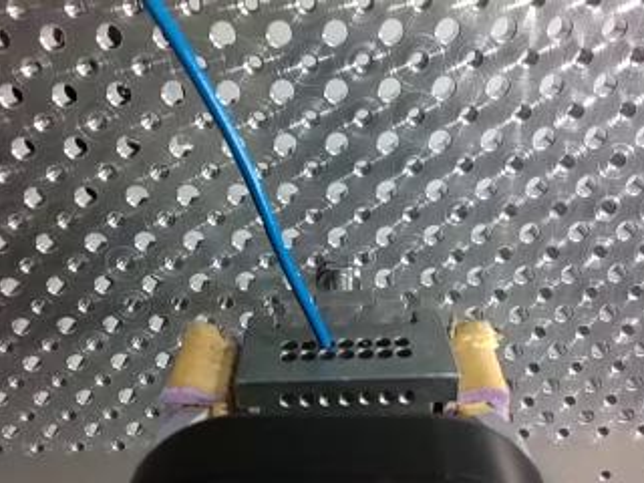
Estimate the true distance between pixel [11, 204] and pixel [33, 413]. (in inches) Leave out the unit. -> 4.1
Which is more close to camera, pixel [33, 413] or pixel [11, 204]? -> pixel [11, 204]
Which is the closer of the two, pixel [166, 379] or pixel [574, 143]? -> pixel [574, 143]
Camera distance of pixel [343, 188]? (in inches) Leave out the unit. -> 9.1
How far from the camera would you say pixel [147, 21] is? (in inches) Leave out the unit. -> 8.1
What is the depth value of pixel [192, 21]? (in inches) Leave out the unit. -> 8.1
